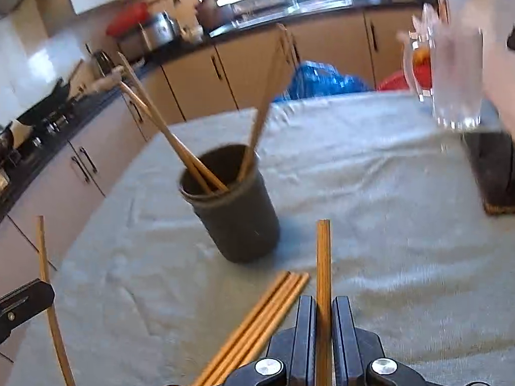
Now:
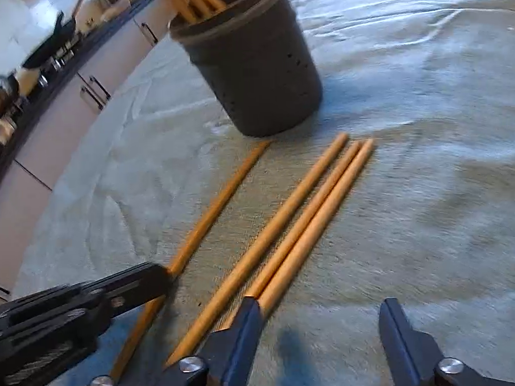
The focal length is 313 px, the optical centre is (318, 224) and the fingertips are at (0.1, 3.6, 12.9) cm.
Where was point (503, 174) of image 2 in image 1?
[387, 298]
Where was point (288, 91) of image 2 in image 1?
[257, 237]
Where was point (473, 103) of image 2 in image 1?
[379, 245]
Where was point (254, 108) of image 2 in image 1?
[235, 246]
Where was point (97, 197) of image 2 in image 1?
[109, 285]
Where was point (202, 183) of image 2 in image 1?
[198, 290]
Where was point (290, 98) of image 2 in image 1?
[258, 241]
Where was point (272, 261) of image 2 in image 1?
[245, 348]
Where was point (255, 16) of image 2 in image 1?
[241, 194]
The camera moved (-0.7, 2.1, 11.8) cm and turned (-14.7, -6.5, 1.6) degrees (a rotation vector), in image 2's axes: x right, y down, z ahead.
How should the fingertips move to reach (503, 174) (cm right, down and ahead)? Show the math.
Same point in image 1: (387, 298)
Lens distortion: too large to triangulate
Depth by eye ≈ 14.5 cm
Right of the camera ≈ 10.0 cm
Down from the camera ≈ -2.7 cm
Offset = (right, down, depth) - fingertips = (10.0, -2.7, 14.5) - (0.1, 3.6, 12.9) = (9.9, -6.3, 1.6) cm
Between the fingers? no
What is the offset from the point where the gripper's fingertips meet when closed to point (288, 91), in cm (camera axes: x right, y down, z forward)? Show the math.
Same point in image 1: (257, 237)
Lens distortion: too large to triangulate
Depth by eye ≈ 18.8 cm
Right of the camera ≈ -1.9 cm
Down from the camera ≈ -8.6 cm
Offset = (right, down, depth) - fingertips = (-1.9, -8.6, 18.8) - (0.1, 3.6, 12.9) = (-2.0, -12.2, 5.9) cm
Between the fingers? no
